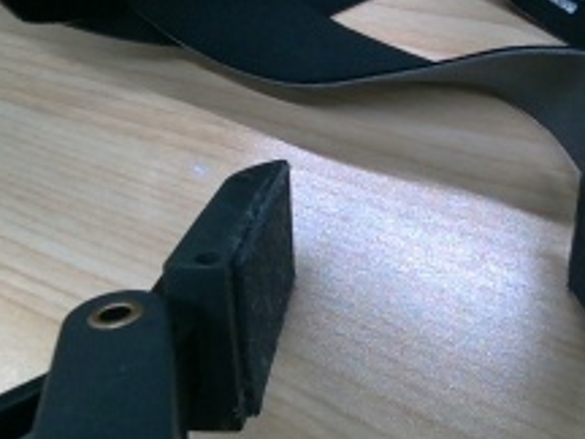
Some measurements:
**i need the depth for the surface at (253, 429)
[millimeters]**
104

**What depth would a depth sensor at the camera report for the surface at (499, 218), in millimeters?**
114

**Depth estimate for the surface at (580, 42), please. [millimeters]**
127

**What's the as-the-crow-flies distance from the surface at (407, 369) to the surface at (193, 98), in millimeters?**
76

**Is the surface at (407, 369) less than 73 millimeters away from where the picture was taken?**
no

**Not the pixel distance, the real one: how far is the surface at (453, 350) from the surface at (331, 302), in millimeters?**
24

